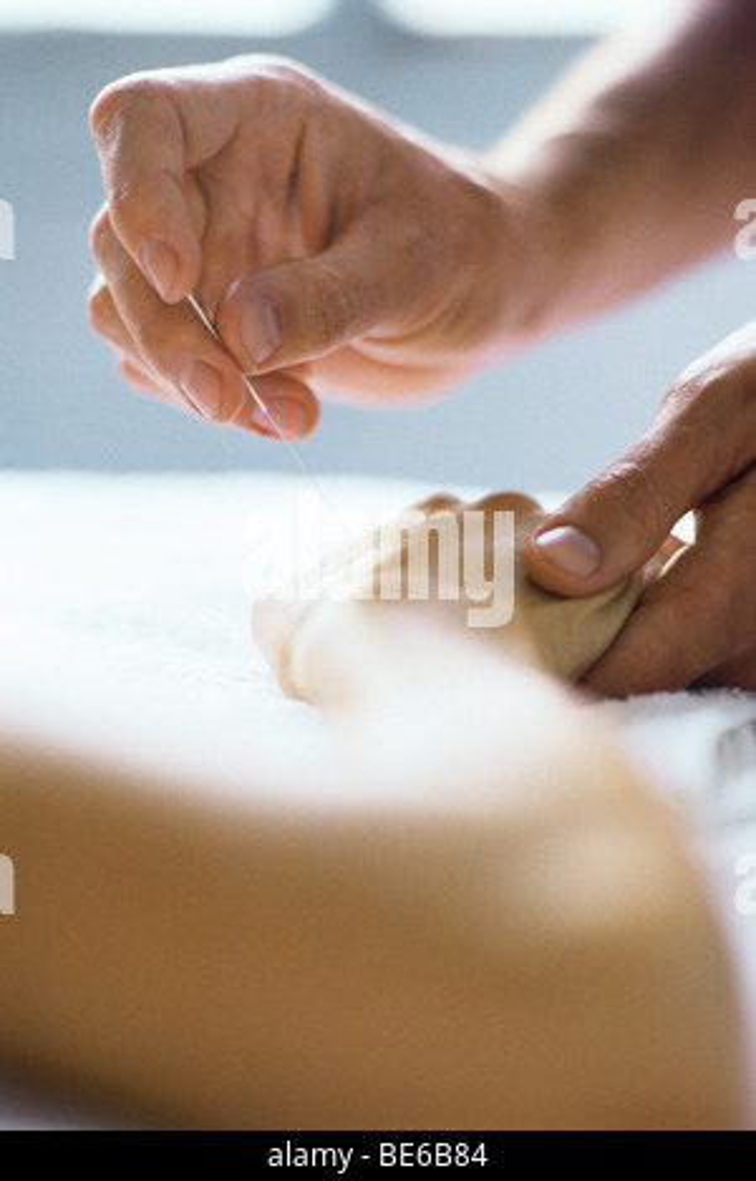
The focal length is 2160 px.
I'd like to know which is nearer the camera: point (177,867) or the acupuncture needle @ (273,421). It's point (177,867).
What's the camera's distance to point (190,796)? I'd say 35.2cm.
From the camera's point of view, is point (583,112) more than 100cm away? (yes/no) no
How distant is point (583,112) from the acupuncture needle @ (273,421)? Around 15.5cm, point to point.
